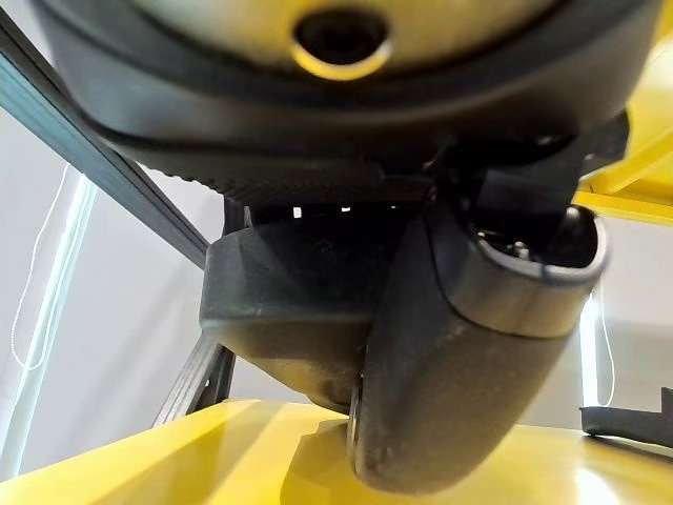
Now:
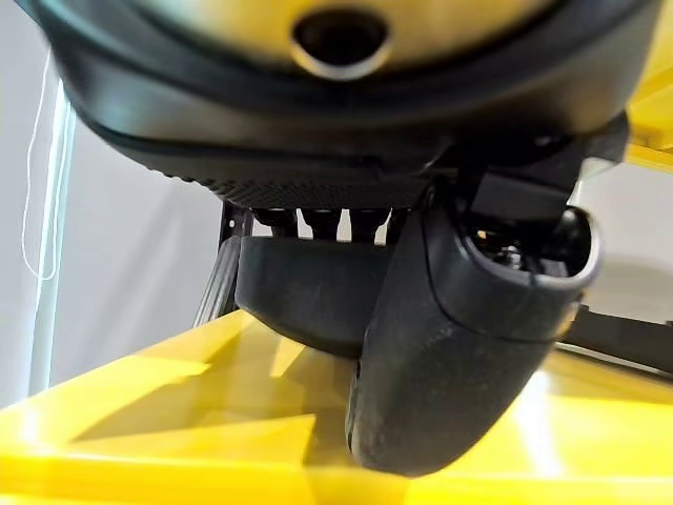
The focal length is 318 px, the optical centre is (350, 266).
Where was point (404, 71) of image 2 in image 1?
on the gripper
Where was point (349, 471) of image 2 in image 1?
out of view
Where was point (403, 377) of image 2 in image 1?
on the gripper
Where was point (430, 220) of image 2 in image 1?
on the gripper
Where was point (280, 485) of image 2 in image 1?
out of view
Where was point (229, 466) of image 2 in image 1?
out of view
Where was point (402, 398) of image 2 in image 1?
on the gripper
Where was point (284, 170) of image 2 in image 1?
on the gripper
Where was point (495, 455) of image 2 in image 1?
out of view
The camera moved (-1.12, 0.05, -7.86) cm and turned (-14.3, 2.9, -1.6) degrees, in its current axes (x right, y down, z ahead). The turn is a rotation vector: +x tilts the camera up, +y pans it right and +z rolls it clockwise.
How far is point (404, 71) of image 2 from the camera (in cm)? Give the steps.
Match in image 1: it moves with the camera, so can't triangulate
Depth by eye ≈ 4.8 cm
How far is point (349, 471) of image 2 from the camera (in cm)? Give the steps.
Match in image 1: out of view, so can't triangulate
Depth by eye ≈ 8.6 cm
